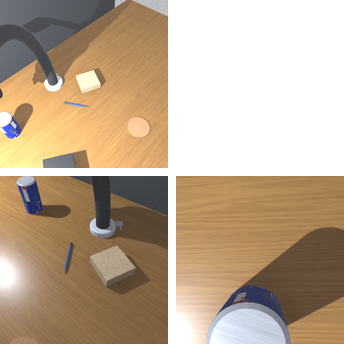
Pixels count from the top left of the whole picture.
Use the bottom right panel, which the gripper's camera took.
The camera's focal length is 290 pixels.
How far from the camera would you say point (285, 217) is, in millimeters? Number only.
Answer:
333
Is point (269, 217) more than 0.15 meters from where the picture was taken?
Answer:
yep
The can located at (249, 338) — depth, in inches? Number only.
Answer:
8.4
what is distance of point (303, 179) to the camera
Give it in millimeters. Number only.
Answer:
332
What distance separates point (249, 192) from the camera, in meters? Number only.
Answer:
0.332
